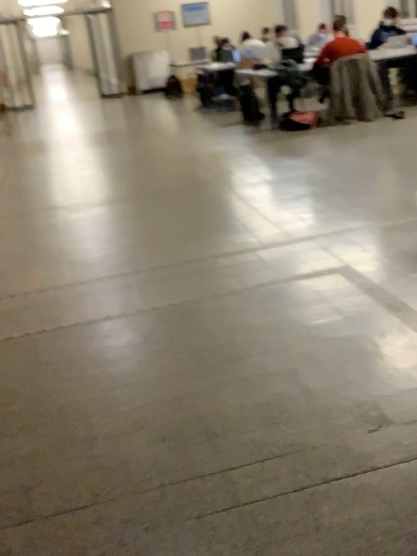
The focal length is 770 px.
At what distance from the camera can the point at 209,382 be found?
313cm

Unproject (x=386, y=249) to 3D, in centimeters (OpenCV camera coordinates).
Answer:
(101, -16, 437)

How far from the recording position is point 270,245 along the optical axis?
4.76m

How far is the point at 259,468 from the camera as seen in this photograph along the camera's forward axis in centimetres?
248

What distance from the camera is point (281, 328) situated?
3.55 meters

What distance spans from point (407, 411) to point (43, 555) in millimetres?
1271

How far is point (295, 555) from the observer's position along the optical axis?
81.6 inches

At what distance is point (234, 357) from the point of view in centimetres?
333

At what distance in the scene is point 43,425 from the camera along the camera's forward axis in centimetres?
298

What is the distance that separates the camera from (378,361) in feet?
10.1

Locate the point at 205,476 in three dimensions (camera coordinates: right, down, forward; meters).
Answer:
(-0.01, 0.63, 2.49)

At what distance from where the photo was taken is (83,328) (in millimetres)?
3912

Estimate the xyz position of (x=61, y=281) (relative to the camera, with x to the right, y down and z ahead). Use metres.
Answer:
(-0.88, 0.02, 4.67)
